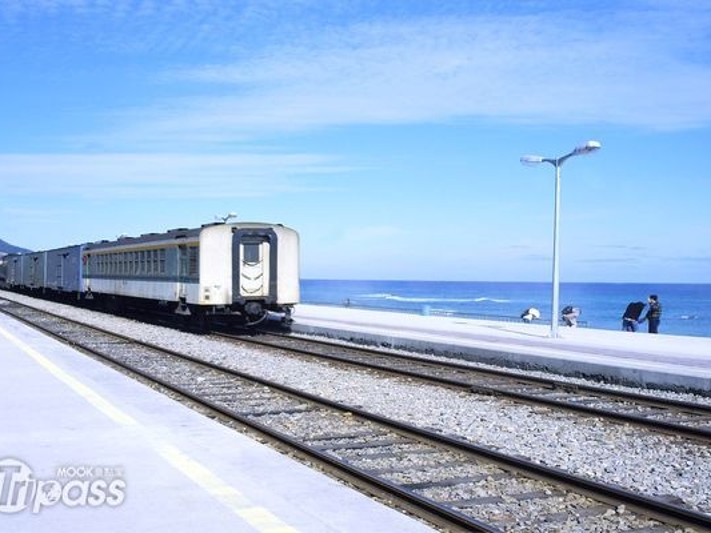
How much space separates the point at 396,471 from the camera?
24.7ft

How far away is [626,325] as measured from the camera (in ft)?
88.0

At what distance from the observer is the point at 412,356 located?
1796 centimetres

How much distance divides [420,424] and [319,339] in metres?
13.3

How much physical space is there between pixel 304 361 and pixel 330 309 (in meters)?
21.6

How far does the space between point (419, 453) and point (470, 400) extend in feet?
12.5

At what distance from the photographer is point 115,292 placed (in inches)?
1235

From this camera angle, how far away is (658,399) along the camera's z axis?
11.7m

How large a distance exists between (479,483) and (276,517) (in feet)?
7.76

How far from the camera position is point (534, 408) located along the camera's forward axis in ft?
36.9

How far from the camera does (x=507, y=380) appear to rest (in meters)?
14.2

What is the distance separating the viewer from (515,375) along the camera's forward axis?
14.5m

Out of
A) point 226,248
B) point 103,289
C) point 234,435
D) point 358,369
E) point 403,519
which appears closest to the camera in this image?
point 403,519

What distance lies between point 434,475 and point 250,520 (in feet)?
8.35

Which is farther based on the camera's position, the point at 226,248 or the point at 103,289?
the point at 103,289

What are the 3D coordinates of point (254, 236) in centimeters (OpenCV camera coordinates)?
(-283, -84, 2355)

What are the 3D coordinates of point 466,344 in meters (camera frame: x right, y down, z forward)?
(2.46, 1.73, 18.68)

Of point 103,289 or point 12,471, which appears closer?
point 12,471

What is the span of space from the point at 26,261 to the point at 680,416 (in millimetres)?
54029

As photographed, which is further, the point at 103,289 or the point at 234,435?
the point at 103,289

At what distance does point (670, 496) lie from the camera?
6.73 meters

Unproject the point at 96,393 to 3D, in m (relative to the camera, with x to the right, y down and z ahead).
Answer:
(-3.24, 1.60, 10.60)

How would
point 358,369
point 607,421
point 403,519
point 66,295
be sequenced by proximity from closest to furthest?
1. point 403,519
2. point 607,421
3. point 358,369
4. point 66,295
